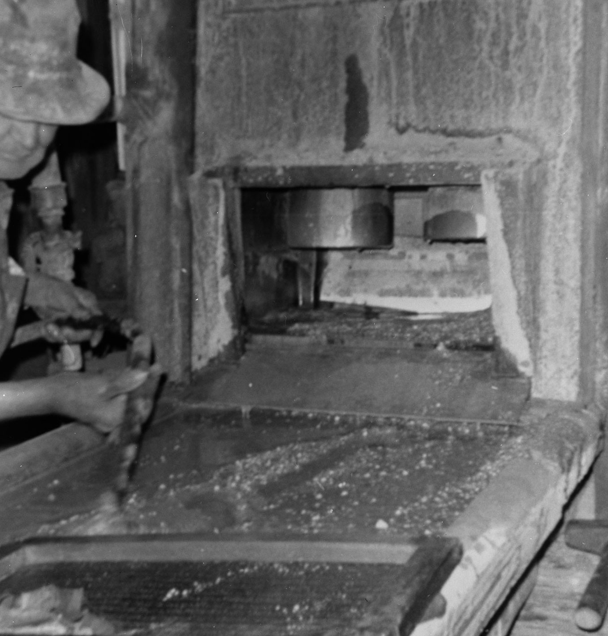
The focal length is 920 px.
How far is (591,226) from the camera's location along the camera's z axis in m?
2.70

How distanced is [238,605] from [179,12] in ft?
6.98

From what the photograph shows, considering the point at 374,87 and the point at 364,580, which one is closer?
the point at 364,580

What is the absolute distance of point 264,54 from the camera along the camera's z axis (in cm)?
300

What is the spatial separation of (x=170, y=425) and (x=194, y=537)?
3.32 ft

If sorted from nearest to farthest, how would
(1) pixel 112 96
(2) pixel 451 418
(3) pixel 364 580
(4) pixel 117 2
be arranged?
1. (3) pixel 364 580
2. (2) pixel 451 418
3. (1) pixel 112 96
4. (4) pixel 117 2

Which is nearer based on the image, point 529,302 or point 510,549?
point 510,549

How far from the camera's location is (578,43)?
264 cm

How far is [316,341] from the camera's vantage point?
123 inches

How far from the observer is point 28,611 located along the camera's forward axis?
1.49 metres

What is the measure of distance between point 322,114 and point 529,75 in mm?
658

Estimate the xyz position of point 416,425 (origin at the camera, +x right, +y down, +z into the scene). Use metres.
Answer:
(0.32, 0.31, 2.65)

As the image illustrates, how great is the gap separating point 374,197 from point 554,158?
906mm

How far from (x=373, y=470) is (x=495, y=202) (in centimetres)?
95

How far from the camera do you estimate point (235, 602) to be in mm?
1549

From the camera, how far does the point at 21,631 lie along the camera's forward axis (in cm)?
146

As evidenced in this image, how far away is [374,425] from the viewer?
8.78ft

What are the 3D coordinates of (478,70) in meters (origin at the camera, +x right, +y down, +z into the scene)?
(0.53, -0.75, 2.77)

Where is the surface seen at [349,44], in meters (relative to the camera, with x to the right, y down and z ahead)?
(0.14, -0.87, 2.90)

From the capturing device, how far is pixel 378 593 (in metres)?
1.52

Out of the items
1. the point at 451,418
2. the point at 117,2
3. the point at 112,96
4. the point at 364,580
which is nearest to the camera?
the point at 364,580

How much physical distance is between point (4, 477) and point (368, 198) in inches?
68.6

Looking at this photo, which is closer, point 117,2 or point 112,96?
point 112,96
